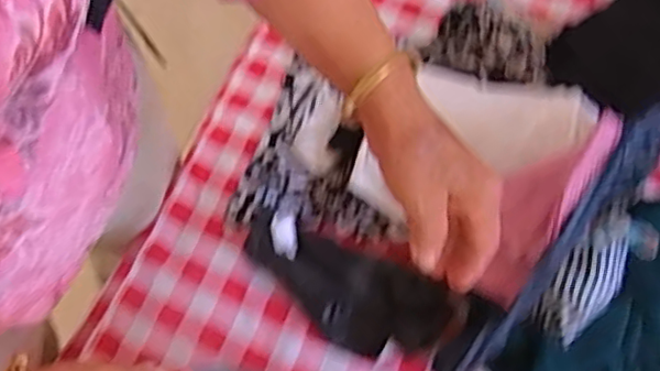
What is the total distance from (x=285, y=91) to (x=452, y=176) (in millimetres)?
425

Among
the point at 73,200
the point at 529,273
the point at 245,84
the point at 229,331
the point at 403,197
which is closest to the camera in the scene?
the point at 403,197

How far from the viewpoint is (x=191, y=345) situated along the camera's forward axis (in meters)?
0.637

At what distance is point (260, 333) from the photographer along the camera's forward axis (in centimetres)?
65.8

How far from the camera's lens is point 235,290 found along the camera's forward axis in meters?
0.665

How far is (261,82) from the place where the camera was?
0.796 m

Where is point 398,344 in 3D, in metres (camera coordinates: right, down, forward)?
(0.066, 0.151, 0.625)

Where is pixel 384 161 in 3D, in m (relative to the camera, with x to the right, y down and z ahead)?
(0.032, -0.014, 0.390)

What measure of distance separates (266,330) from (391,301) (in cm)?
12.7

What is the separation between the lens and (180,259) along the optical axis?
0.693 metres

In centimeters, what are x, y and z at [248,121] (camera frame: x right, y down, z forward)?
(-9.2, -7.2, 76.0)

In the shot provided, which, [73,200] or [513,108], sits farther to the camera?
[513,108]

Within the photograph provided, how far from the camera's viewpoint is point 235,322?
0.664 metres

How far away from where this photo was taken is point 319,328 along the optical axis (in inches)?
25.35

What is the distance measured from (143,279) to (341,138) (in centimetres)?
25.0

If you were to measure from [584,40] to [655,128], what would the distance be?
0.728ft

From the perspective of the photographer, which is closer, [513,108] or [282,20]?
[282,20]

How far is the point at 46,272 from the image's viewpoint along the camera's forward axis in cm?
46.4

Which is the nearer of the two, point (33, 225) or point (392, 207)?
point (33, 225)

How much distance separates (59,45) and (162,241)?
0.438m

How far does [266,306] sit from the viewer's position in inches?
26.06

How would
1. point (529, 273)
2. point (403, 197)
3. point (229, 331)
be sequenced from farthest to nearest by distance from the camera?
point (229, 331) → point (529, 273) → point (403, 197)

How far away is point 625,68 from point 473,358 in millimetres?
396
